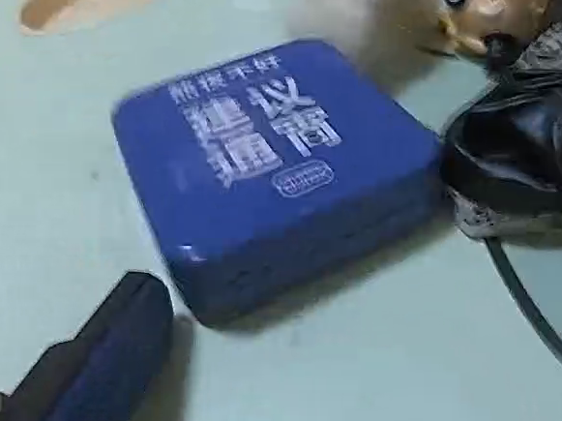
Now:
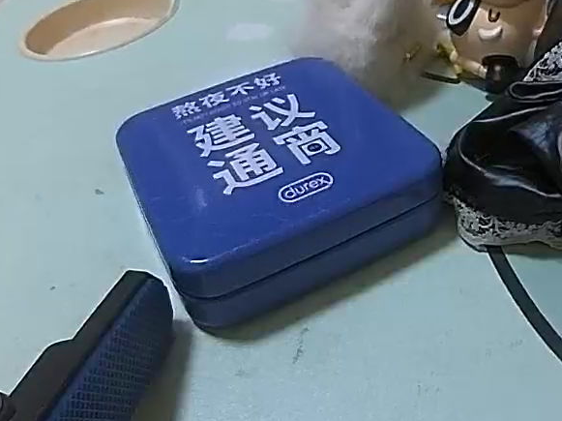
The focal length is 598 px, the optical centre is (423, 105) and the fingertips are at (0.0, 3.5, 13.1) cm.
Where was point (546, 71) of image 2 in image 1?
[543, 57]
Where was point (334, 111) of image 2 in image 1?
[333, 99]
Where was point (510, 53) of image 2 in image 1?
[510, 32]
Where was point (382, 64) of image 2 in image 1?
[379, 42]
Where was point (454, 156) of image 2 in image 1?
[450, 145]
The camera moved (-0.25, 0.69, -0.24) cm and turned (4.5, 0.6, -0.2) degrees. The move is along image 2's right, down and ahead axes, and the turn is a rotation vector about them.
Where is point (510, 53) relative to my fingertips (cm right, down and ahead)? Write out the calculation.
In image 1: (510, 32)
Lens distortion: too large to triangulate
Depth ≈ 18.4 cm
Right of the camera = (x - centre x) · depth / focal length = (510 - 423) · 18.4 / 598 = 2.7 cm
Down from the camera = (y - centre y) · depth / focal length = (53 - 105) · 18.4 / 598 = -1.6 cm
Offset = (right, down, depth) - fingertips = (2.7, -1.6, 18.4) - (0.0, 3.5, 13.1) = (2.7, -5.1, 5.3) cm
If I closed now, would that point be between the fingertips? no
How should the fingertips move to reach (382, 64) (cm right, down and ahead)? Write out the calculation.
In image 1: (379, 42)
Lens distortion: small
Corrected for the turn = (379, 42) rotated by (-4.5, -0.6, 0.2) degrees = (373, 89)
Disparity in y = 89 - 64 = 25 px
Pixels from centre = 89 - 105 = -16 px
Depth = (focal length · move down - pixels from centre · move ahead) / disparity = (598 · 0.69 - (-16) · (-0.24)) / 25 = (412.62 - 3.84) / 25 = 408.78 / 25 = 16.4 cm
Right of the camera = (x - centre x) · depth / focal length = (382 - 423) · 16.4 / 598 = -1.1 cm
Down from the camera = (y - centre y) · depth / focal length = (64 - 105) · 16.4 / 598 = -1.1 cm
Offset = (right, down, depth) - fingertips = (-1.1, -1.1, 16.4) - (0.0, 3.5, 13.1) = (-1.1, -4.6, 3.3) cm
If I closed now, would that point be between the fingertips? no
